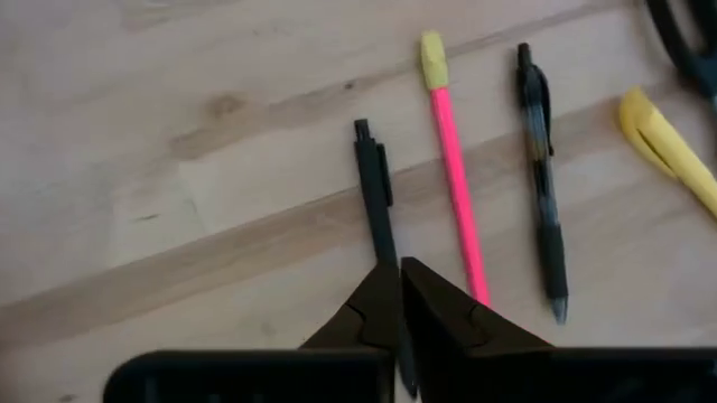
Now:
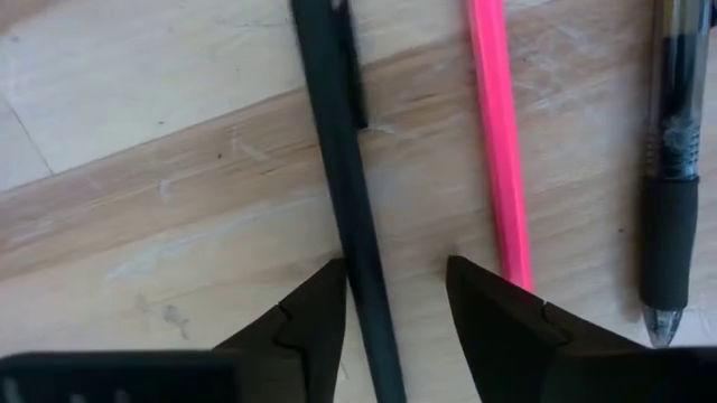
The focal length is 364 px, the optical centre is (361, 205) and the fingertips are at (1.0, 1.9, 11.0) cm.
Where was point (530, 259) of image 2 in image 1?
[485, 277]
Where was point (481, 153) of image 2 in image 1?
[452, 216]
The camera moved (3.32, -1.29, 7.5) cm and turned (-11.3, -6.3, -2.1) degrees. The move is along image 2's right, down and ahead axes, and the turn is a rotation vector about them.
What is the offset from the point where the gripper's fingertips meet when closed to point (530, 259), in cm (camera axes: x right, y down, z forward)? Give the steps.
In image 1: (485, 277)
Lens distortion: small
Corrected for the turn = (485, 277) rotated by (11.3, 6.3, 2.1) degrees = (527, 211)
Disparity in y = 211 - 259 = -48 px
Pixels from centre = 211 - 205 = 6 px
Depth = (focal length × move down - pixels from centre × move ahead) / disparity = (364 × (-1.29) - 6 × 7.5) / (-48) = (-469.56 - 45) / (-48) = -514.56 / (-48) = 10.7 cm
Right of the camera = (x - centre x) × depth / focal length = (530 - 361) × 10.7 / 364 = 5.0 cm
Down from the camera = (y - centre y) × depth / focal length = (259 - 205) × 10.7 / 364 = 1.6 cm
Offset = (right, down, depth) - fingertips = (5.0, 1.6, 10.7) - (1.0, 1.9, 11.0) = (4.0, -0.3, -0.3) cm
Is that point where the fingertips would close? maybe
